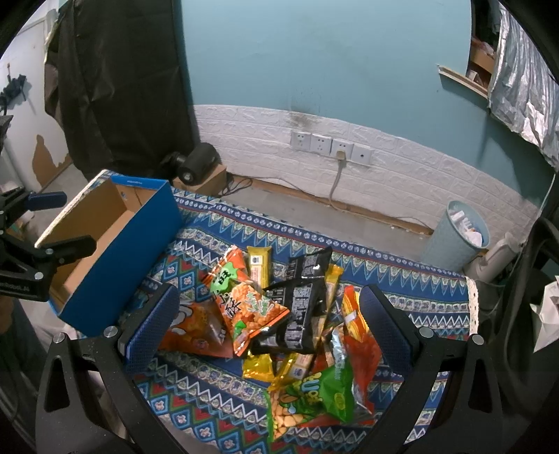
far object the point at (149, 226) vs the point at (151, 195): point at (151, 195)
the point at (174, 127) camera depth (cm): 84.2
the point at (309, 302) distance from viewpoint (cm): 24.6
